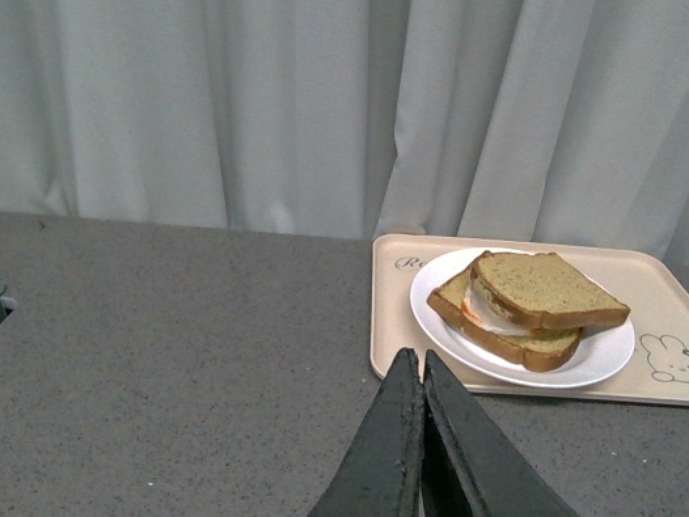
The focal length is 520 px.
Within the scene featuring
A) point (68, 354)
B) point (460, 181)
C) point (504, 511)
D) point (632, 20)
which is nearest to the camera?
point (504, 511)

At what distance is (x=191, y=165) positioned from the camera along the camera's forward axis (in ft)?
2.155

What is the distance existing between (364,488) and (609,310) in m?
0.495

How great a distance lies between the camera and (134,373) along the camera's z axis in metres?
0.470

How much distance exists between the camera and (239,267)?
0.626 metres

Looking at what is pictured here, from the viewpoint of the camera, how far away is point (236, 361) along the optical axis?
0.488 m

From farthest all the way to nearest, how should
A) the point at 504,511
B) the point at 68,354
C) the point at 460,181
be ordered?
the point at 460,181, the point at 68,354, the point at 504,511

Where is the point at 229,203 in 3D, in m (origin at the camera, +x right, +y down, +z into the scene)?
(-0.151, -0.072, 0.696)

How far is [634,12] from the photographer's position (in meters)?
0.532

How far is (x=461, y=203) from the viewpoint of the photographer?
0.664 metres

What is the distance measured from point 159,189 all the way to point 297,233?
7.32 inches

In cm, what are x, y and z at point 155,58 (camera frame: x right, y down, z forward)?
(-20.9, -22.2, 58.8)

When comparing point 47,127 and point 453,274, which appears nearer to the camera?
point 453,274

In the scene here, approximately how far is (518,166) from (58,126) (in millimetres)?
561

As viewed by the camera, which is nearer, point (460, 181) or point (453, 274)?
point (453, 274)

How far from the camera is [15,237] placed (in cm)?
65.7

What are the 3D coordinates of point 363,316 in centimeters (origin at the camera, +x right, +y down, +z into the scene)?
(2.0, 6.1, 55.7)

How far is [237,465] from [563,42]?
514 millimetres

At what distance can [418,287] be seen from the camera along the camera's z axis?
0.553 metres

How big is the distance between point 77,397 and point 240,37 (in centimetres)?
39.5

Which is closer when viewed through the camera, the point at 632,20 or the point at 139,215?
the point at 632,20

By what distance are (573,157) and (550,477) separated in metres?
0.385

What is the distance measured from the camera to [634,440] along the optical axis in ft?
1.410
